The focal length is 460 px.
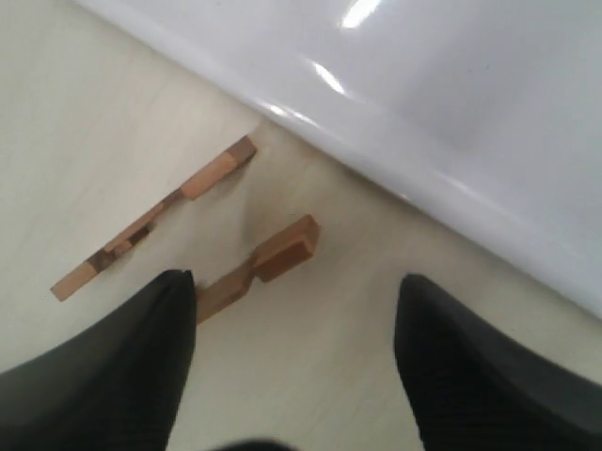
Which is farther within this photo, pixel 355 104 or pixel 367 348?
pixel 367 348

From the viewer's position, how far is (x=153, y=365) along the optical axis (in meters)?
0.091

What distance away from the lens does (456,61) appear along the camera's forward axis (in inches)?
5.20

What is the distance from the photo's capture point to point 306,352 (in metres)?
0.166

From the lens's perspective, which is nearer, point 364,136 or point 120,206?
point 364,136

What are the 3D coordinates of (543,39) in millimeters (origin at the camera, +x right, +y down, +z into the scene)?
(66, -45, 128)

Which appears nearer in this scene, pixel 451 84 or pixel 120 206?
pixel 451 84

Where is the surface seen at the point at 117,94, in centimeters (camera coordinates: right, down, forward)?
(-5.9, -3.5, 15.0)

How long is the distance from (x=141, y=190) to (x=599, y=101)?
0.465ft

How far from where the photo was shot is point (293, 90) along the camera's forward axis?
0.139 meters

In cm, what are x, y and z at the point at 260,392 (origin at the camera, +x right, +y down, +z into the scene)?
(-1.5, 7.0, 17.4)

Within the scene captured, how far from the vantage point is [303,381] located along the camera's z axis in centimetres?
17.0

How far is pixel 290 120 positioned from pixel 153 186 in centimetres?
5.3

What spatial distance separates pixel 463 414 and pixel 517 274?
0.265 feet

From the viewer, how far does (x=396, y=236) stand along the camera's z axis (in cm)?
15.0

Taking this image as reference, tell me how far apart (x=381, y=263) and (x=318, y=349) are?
0.040 metres

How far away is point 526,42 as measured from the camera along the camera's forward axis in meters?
0.128

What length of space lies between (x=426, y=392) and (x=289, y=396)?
87mm

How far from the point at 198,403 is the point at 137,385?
0.349 ft

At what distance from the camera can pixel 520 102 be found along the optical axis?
5.22 inches

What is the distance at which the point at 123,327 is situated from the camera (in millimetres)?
85
